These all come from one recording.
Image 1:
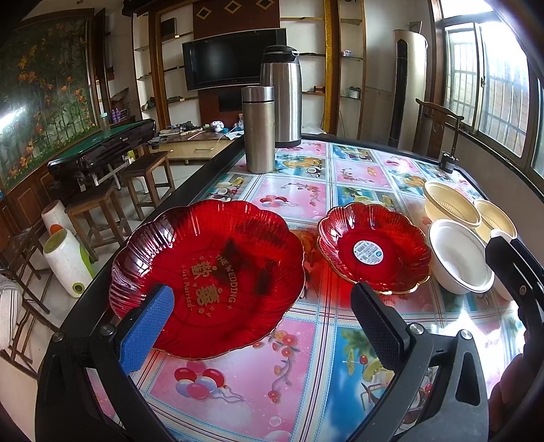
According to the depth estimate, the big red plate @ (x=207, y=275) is 23.1 cm from the camera.
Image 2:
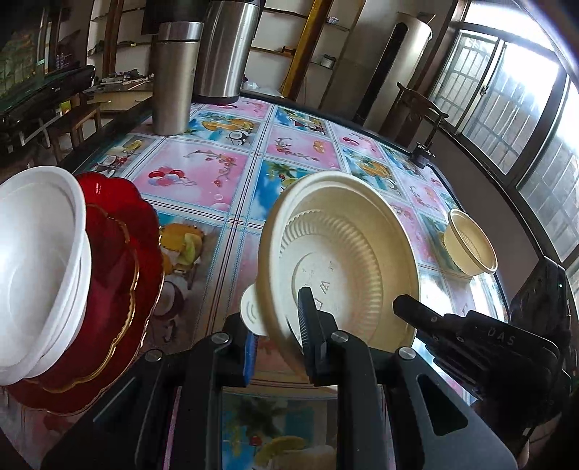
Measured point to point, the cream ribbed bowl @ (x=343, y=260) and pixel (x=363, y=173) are 25.6 cm apart.
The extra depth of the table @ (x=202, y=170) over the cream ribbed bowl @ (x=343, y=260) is 7.8 cm.
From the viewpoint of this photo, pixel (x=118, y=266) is 14.3 cm away.
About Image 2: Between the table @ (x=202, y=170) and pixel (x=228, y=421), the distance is 26.6 cm.
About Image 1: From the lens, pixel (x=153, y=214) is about 34.0 cm away.
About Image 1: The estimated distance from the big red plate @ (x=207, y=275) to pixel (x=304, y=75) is 246.0 cm.
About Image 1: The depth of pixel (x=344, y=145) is 61.4 cm.
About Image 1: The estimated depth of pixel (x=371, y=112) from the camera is 187.3 cm.
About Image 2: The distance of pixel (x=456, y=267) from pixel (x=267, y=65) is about 237.7 cm.
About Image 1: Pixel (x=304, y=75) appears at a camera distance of 189.9 cm.
